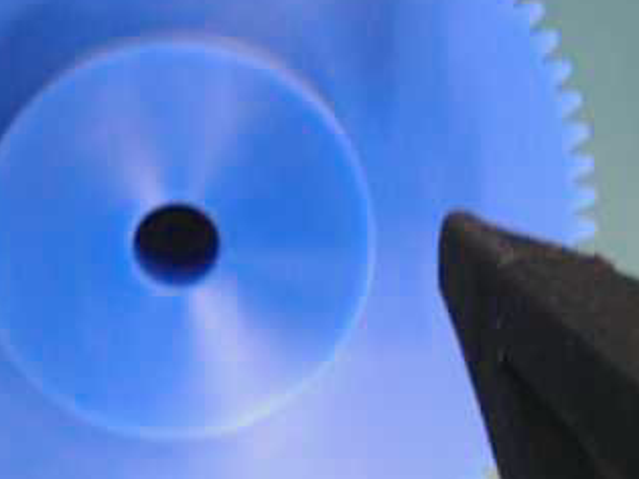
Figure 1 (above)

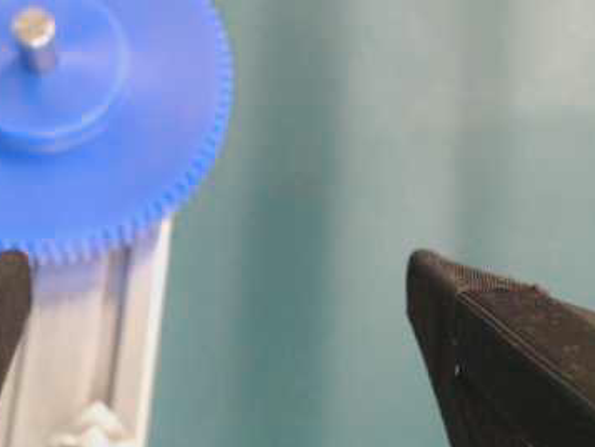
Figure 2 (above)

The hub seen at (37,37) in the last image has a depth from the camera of 0.320 m.
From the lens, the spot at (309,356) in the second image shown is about 0.387 m away.
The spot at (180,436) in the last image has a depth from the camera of 0.372 m.
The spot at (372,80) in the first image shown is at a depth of 0.187 m.
